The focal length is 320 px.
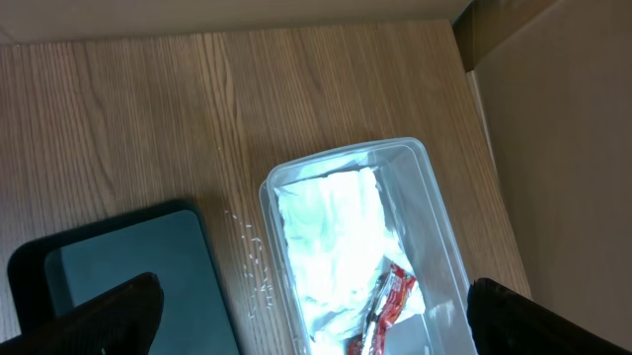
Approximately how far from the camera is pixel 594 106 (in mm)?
381

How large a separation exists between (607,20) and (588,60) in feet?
0.143

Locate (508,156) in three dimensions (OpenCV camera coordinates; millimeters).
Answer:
(307, -36, 514)

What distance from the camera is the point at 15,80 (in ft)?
1.229

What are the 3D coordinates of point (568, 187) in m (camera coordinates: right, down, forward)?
(0.334, 0.012, 0.422)

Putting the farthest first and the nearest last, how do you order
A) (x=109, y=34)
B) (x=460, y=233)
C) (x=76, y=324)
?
(x=460, y=233) → (x=109, y=34) → (x=76, y=324)

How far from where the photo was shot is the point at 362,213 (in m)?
0.424

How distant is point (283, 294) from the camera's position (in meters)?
0.399

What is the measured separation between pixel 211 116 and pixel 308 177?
0.495ft

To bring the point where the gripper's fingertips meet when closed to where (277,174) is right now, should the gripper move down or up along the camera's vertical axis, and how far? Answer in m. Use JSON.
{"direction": "up", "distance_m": 0.039}

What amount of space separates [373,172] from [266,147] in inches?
5.88

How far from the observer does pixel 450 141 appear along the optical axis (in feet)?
1.639

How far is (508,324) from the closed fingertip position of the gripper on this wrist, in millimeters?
51

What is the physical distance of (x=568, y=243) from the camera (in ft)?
1.409

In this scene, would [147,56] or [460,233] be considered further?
[460,233]

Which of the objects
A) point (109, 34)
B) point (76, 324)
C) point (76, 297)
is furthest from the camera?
point (109, 34)

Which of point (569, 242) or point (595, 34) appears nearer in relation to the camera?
point (595, 34)

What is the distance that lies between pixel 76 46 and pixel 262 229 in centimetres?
32.6

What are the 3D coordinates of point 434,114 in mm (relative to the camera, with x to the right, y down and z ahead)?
(182, -100, 502)

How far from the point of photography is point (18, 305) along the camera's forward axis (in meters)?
0.320

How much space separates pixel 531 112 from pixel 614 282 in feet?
0.788

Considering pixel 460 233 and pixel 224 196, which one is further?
pixel 460 233

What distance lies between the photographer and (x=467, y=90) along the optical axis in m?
0.527

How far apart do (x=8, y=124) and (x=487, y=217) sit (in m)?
0.640

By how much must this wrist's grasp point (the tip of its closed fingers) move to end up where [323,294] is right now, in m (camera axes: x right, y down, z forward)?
(0.008, 0.108, 0.296)

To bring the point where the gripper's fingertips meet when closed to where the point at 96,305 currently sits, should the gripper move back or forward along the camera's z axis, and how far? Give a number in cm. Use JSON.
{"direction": "back", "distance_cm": 2.4}

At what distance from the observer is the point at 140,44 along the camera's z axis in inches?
16.40
